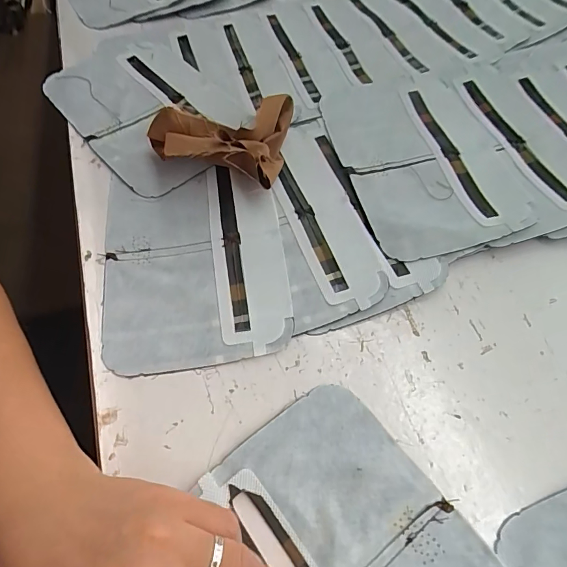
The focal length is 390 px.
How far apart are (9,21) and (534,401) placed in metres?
0.643

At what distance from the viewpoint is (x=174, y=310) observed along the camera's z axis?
0.281 m

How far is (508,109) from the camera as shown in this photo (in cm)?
36.3

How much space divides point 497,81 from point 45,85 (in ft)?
1.411

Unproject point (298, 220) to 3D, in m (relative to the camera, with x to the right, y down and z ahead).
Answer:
(0.012, -0.050, 0.314)

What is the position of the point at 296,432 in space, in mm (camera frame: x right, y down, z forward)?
(8, 91, 242)

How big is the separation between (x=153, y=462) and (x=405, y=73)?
39.5 cm

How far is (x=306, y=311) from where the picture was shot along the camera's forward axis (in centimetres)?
28.0

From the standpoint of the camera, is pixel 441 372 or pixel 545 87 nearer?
pixel 441 372

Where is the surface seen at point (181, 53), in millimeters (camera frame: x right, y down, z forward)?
(-107, -242, 415)

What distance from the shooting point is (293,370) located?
263 mm

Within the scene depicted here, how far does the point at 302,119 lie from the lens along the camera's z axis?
36.9 cm

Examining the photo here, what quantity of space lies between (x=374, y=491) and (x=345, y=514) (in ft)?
0.070

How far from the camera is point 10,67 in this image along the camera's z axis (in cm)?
49.1

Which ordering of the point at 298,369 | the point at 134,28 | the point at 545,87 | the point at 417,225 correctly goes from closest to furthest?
the point at 298,369 < the point at 417,225 < the point at 545,87 < the point at 134,28

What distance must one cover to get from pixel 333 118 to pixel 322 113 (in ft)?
0.042

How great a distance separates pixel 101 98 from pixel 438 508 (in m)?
0.424

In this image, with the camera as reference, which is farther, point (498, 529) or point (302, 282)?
point (302, 282)

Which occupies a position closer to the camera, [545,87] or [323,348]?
[323,348]

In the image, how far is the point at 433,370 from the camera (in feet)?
0.870

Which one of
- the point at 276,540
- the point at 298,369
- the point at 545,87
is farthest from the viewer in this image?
the point at 545,87

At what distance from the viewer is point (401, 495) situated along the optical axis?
0.229 meters

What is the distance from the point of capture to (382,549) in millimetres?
216
